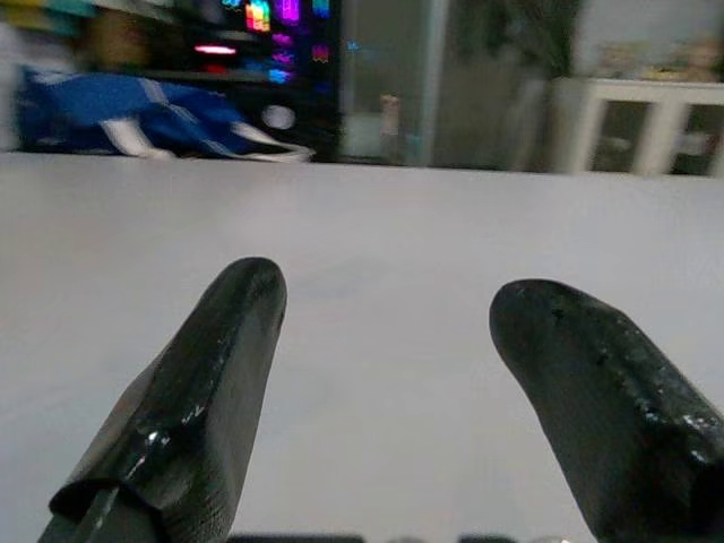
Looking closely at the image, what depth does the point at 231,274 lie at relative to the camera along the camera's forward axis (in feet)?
0.301

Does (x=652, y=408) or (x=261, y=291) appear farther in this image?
(x=261, y=291)

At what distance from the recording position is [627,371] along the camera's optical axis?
6.5 cm

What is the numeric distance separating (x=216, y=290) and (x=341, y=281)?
9.23 inches

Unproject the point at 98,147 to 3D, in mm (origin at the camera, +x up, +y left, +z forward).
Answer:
(194, 433, 754)

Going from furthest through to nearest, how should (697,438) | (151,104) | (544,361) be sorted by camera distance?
(151,104) → (544,361) → (697,438)

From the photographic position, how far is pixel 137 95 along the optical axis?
0.764 meters

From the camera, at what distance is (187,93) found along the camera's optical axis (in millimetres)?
797

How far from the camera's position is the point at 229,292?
0.083 metres

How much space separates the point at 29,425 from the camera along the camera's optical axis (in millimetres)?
186

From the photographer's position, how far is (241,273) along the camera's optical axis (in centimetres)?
9.2

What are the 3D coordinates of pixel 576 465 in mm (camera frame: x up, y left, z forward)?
(-34, -36, 77)

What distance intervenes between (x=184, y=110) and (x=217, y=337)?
0.832 meters

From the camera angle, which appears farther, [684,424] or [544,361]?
[544,361]

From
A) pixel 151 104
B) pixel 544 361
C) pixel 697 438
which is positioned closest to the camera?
pixel 697 438

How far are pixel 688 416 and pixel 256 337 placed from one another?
0.214 feet

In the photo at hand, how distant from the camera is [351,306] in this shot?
0.284m

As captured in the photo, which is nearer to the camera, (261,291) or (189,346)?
(189,346)

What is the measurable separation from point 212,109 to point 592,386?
2.847 ft

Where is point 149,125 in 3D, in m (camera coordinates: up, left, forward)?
(0.240, 0.362, 0.781)

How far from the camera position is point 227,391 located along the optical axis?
0.216 feet

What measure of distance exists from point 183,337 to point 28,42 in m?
1.028
